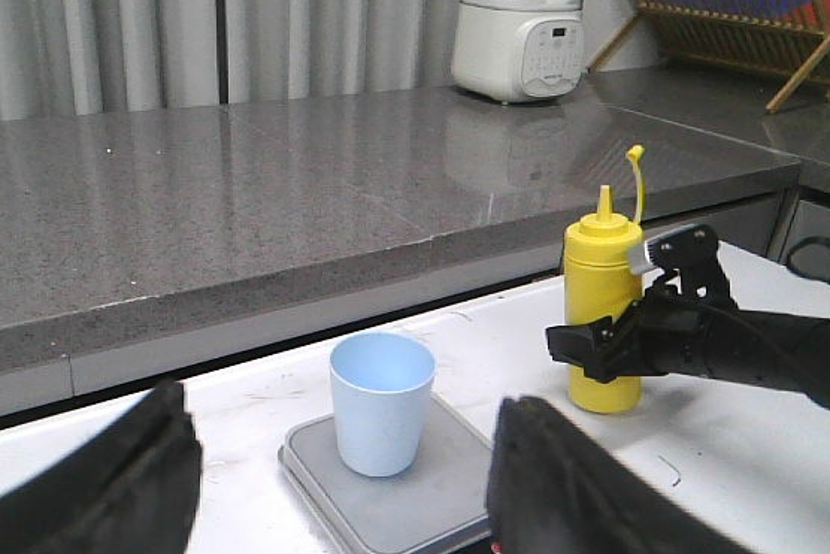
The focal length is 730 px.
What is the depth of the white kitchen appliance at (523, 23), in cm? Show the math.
True size ≈ 21.8 cm
Endpoints: (458, 22), (580, 25)
Size in the image = √((580 - 458)² + (25 - 22)²) = 122 px
Distance = focal length · true size / size in the image = 730 · 21.8 / 122 = 130.4 cm
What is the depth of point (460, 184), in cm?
94.5
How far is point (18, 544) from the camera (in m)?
0.07
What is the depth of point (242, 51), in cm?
125.3
